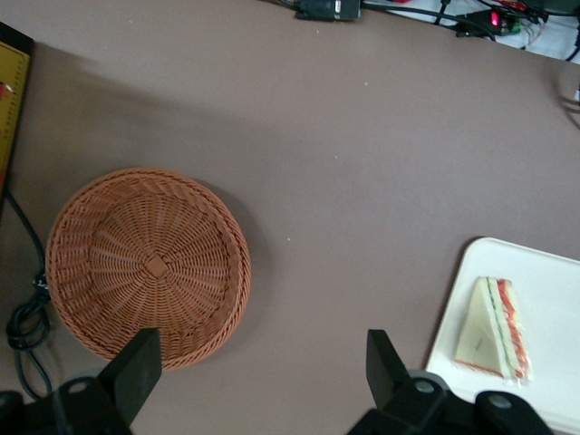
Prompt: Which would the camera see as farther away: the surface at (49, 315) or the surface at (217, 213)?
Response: Probably the surface at (49, 315).

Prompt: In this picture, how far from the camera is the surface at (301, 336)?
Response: That's 21.9 inches.

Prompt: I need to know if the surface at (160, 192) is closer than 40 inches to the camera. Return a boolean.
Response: True

